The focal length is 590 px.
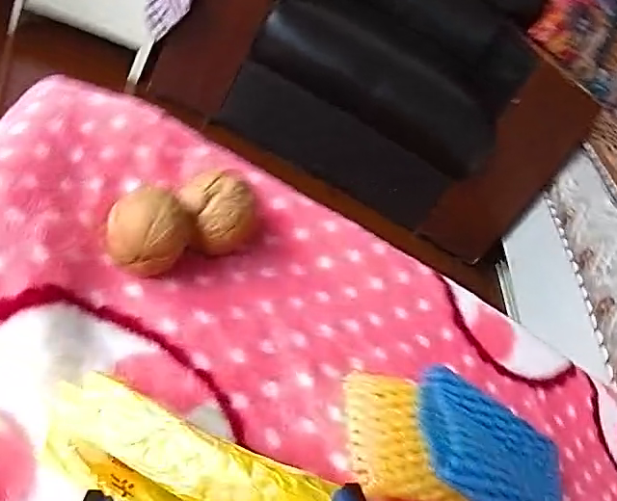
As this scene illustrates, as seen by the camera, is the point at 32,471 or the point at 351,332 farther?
the point at 351,332

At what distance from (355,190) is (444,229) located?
24.1 cm

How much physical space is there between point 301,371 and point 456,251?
1287 mm

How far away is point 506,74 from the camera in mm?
1350

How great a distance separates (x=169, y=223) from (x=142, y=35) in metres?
1.239

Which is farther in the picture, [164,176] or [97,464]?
[164,176]

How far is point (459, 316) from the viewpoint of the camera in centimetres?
30.7

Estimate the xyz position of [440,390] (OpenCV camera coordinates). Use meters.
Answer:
(0.053, 0.053, 0.226)

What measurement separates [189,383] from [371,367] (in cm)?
8.9

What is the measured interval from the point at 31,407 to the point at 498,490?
168 millimetres

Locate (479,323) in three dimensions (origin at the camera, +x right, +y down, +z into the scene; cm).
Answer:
(9.3, 3.7, 31.3)

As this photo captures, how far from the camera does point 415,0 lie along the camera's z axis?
1515 millimetres

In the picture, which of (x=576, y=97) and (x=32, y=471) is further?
(x=576, y=97)

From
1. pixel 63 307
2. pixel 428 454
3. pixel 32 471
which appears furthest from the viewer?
pixel 428 454

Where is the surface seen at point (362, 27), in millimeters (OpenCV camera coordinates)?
(132, -509, 1287)

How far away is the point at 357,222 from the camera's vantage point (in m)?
1.374

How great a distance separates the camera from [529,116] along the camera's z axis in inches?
49.14

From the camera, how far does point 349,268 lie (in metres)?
0.292

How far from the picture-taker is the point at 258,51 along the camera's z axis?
1231 mm

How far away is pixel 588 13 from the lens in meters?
1.480

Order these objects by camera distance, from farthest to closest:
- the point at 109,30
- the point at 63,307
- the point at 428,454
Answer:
1. the point at 109,30
2. the point at 428,454
3. the point at 63,307

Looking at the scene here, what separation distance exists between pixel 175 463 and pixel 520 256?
52.12 inches

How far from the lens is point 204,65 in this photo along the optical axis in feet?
4.226
